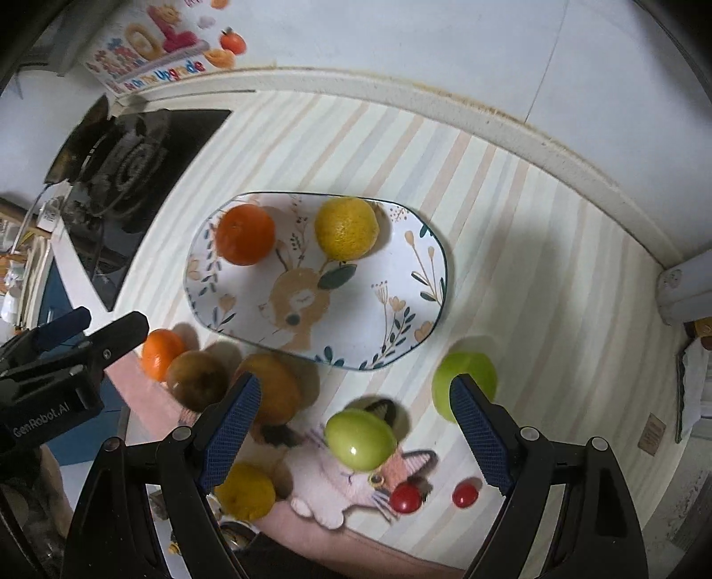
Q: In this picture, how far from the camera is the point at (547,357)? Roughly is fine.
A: From the lens, the point at (547,357) is about 23 cm away.
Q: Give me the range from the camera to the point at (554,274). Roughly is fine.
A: The point at (554,274) is at a depth of 24 cm.
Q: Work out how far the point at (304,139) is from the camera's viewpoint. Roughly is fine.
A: The point at (304,139) sits 32 cm from the camera.
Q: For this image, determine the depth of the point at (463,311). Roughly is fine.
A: In camera coordinates, the point at (463,311) has a depth of 25 cm.
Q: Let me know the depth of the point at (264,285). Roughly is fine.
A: Seen from the camera, the point at (264,285) lies at a depth of 28 cm.
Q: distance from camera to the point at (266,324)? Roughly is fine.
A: From the viewpoint of this photo, the point at (266,324) is 27 cm away.
